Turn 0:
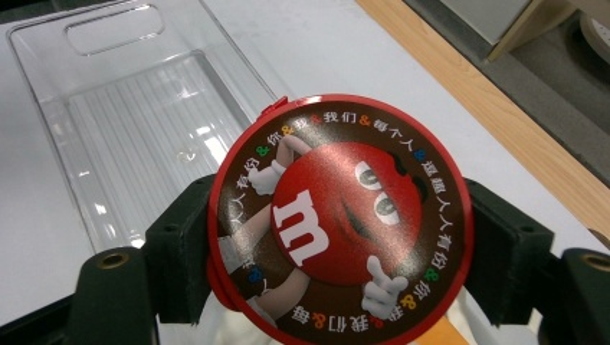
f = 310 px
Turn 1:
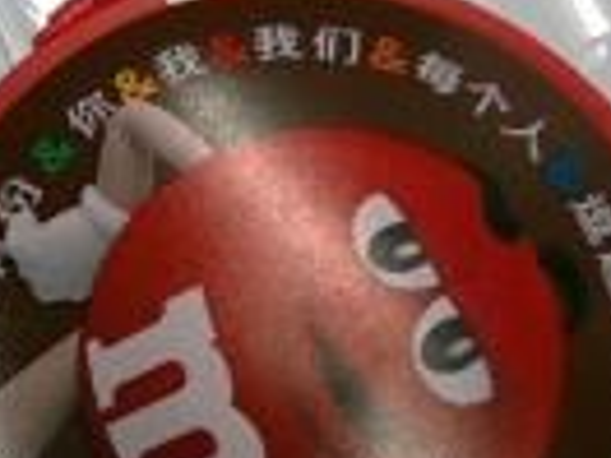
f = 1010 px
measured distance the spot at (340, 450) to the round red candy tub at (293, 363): 0.007 metres
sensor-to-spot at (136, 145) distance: 0.080 metres
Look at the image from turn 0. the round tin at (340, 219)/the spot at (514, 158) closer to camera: the round tin at (340, 219)
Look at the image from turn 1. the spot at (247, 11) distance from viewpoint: 0.082 metres
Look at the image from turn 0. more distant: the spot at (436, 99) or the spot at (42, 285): the spot at (436, 99)
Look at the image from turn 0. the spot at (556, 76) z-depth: 1.356 metres
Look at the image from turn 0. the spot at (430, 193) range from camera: 0.082 metres
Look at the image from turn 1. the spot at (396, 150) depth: 0.082 metres
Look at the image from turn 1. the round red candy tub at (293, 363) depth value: 0.078 metres
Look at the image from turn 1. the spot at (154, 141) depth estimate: 0.080 metres
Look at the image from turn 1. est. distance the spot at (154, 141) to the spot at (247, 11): 0.013 metres
